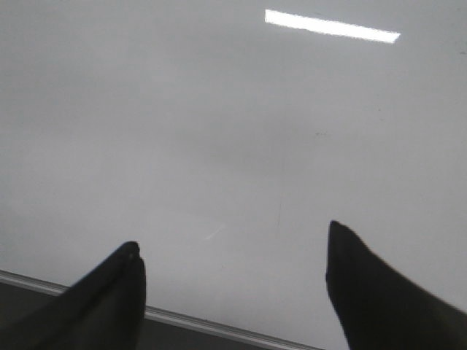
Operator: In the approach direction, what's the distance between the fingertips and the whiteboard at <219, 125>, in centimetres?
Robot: 23.4 centimetres.
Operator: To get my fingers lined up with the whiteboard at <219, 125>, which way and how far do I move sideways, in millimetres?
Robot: Maybe 16 millimetres to the left.
